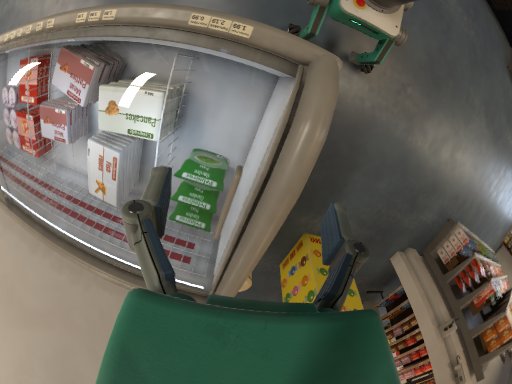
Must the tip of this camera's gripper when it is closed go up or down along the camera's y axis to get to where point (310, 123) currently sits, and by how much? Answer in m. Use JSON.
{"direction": "up", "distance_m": 0.110}

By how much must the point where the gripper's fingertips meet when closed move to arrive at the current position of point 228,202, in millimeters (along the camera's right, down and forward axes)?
(-44, 11, 210)

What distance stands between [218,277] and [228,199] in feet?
0.982

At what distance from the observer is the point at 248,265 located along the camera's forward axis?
43.1 cm

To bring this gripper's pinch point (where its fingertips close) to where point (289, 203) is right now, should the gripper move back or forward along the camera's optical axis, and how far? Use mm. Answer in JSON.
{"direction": "forward", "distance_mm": 207}

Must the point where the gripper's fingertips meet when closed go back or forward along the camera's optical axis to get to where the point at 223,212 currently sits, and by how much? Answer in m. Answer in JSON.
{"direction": "forward", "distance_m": 0.223}

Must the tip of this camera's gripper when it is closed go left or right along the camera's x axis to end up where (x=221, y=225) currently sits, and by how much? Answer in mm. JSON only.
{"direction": "left", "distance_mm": 63}

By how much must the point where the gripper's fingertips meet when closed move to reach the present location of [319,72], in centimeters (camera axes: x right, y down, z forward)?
(10.8, -20.5, 14.7)

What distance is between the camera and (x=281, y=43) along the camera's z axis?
0.910ft

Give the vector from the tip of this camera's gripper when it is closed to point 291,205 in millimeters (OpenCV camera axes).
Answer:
(65, 17, 216)

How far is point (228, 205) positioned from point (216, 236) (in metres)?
0.085

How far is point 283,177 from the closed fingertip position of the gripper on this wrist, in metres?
0.194

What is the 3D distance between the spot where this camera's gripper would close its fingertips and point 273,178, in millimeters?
206

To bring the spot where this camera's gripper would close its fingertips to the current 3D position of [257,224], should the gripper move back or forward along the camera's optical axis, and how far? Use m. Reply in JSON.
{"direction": "forward", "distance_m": 0.243}

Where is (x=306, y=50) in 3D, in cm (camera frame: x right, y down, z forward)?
(9.0, -25.3, 28.2)

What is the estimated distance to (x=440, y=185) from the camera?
1173 mm

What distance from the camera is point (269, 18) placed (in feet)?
2.214

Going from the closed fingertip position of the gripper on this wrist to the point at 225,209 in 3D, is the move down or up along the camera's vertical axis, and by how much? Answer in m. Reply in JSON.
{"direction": "down", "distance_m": 0.024}

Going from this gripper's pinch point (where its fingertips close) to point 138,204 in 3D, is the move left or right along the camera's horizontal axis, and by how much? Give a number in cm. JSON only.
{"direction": "left", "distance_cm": 5.1}

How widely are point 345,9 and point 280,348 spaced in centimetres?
72.8
